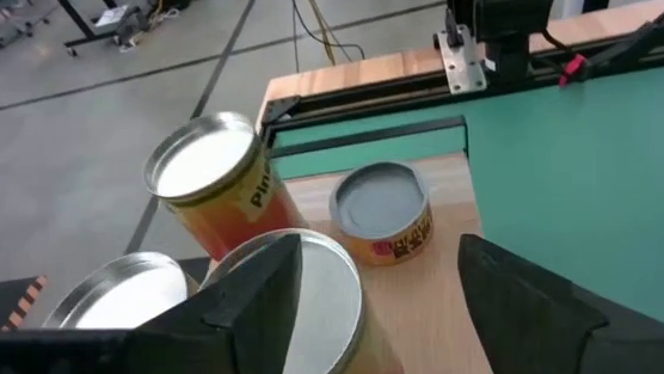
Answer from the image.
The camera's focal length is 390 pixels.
How far from the camera would you say the low grey-topped can at pixel <382, 209> is (m)? -> 0.24
Judging by depth only, is the silver-topped can at pixel <319, 305> nearer to the viewer than the tall orange can at pixel <217, 191>? -> yes
Who is nearer to the camera, the spot at pixel <83, 136> or the spot at pixel <40, 91>? -> spot at pixel <83, 136>
